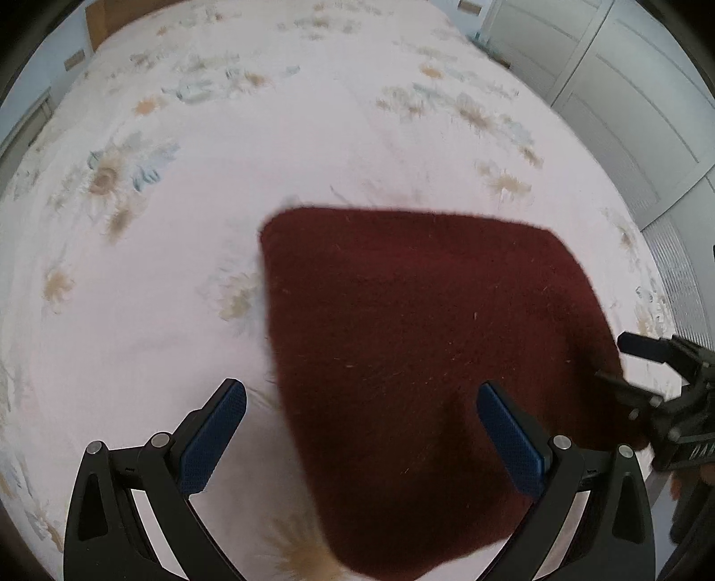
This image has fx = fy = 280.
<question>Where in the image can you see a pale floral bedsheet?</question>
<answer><202, 202></answer>
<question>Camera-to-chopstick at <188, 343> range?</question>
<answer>I don't see a chopstick.</answer>
